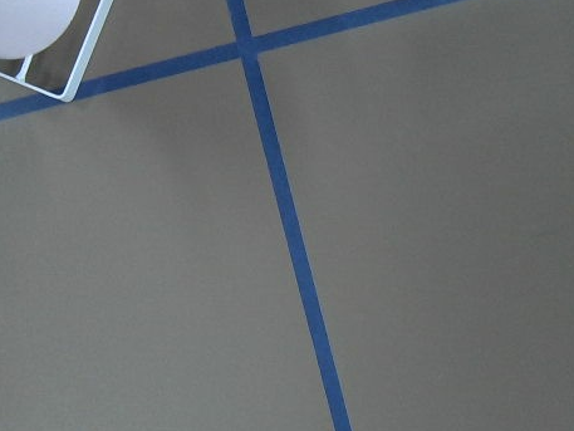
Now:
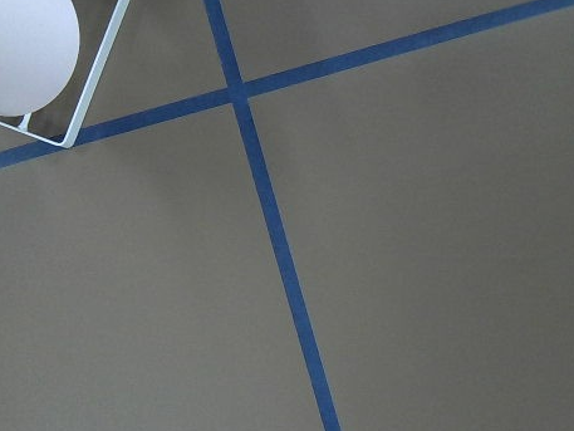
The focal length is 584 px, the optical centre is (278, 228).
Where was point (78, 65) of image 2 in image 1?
[79, 13]
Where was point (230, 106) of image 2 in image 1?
[239, 61]
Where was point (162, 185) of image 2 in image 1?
[166, 143]
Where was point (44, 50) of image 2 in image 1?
out of view
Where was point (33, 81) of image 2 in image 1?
[32, 17]
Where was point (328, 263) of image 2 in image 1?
[337, 229]
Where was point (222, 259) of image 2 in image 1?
[227, 222]
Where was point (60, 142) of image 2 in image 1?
[60, 95]
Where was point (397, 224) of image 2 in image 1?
[410, 190]
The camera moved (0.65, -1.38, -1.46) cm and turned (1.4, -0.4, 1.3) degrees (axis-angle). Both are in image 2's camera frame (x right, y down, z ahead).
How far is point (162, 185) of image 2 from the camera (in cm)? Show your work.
In image 1: (166, 143)
Lens distortion: small
With the camera's turn undone = (166, 143) rotated by (-1.4, 0.4, -1.3) degrees = (169, 160)
Parallax in y = 160 - 185 = -25 px
Pixels from centre = 160 - 228 = -68 px
Depth = (focal length * move down - pixels from centre * move ahead) / parallax = (584 * (-1.38) - (-68) * (-1.46)) / (-25) = (-805.92 - 99.28) / (-25) = -905.2 / (-25) = 36.2 cm
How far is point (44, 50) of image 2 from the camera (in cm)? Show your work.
In image 1: out of view, so can't triangulate
Estimated depth: about 25.7 cm
